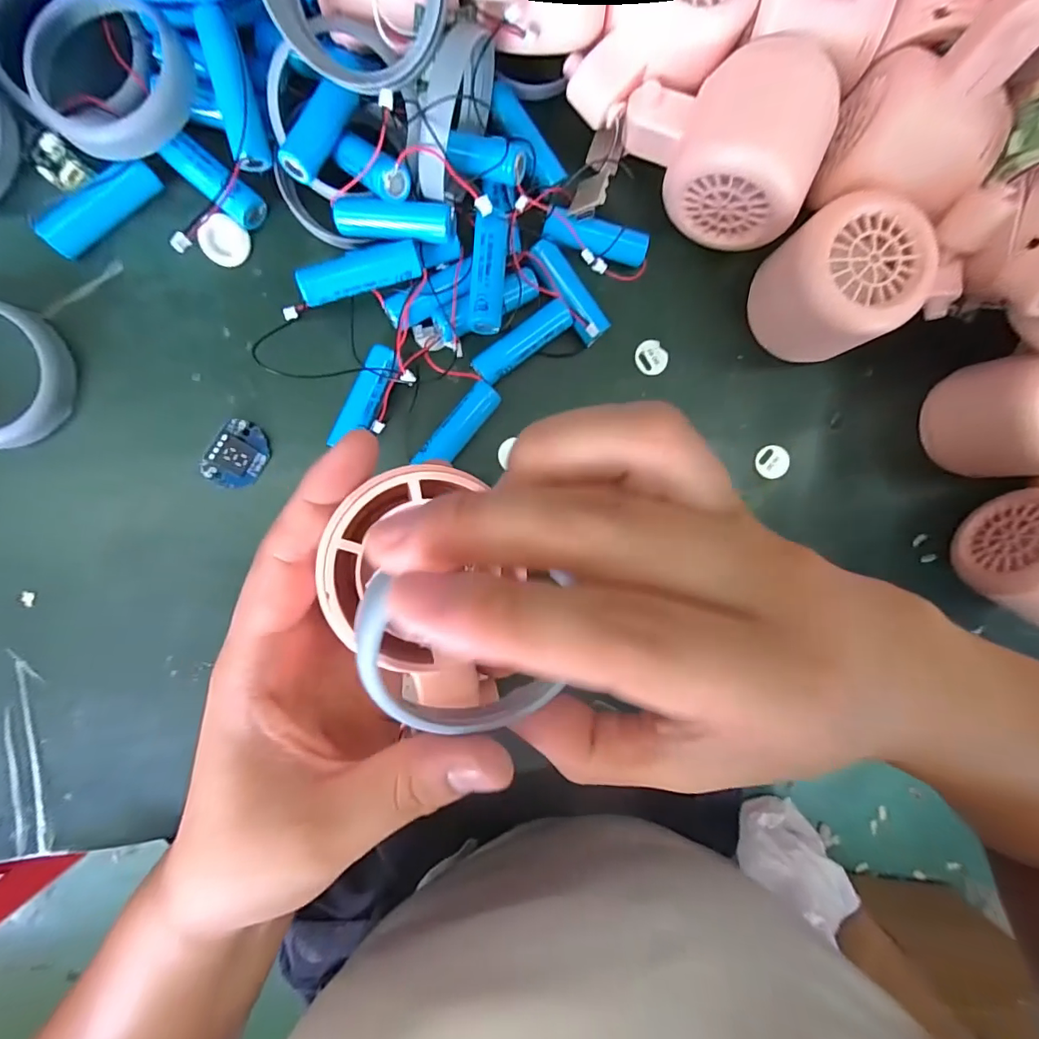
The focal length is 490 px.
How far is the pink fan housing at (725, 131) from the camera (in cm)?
21.1
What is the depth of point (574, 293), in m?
0.218
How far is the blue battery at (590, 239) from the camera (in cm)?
22.5
